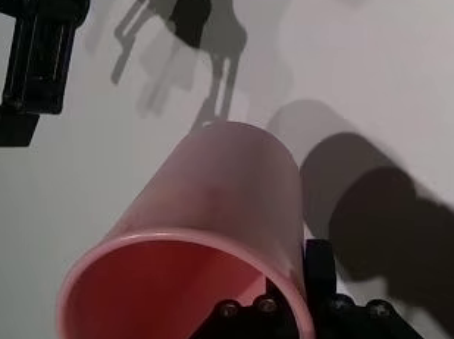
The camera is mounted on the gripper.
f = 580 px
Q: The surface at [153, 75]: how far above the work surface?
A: roughly 0 millimetres
